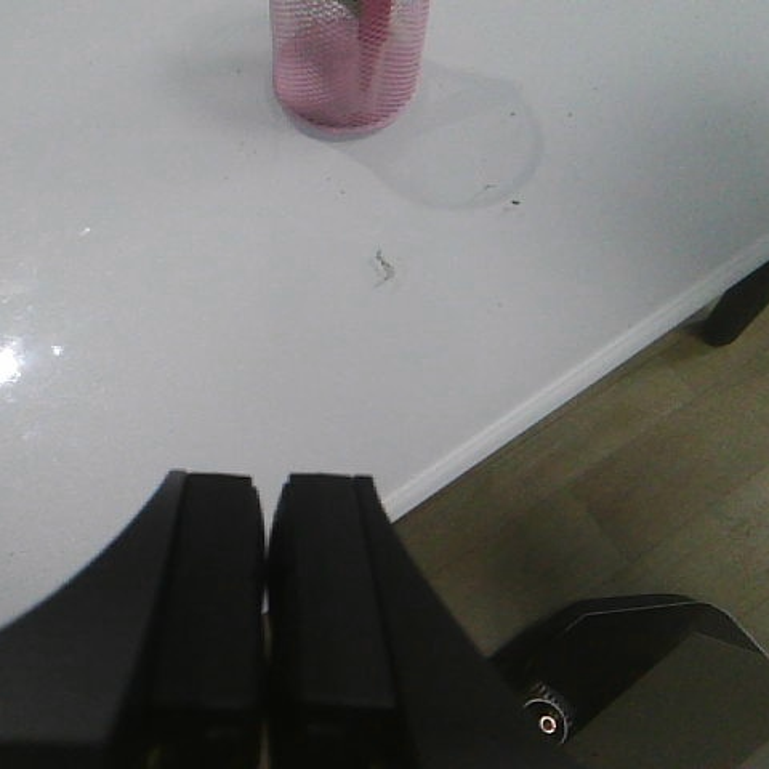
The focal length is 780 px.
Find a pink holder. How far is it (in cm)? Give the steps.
Position in the image: (345, 55)
Endpoints: (274, 68), (418, 68)
Size in the image = 418 − 274 = 144 px
True size ≈ 7.4 cm
Depth = focal length × true size ÷ size in the image = 780 × 7.4 ÷ 144 = 40.1 cm
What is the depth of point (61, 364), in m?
0.375
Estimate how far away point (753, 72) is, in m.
0.422
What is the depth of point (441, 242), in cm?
39.1
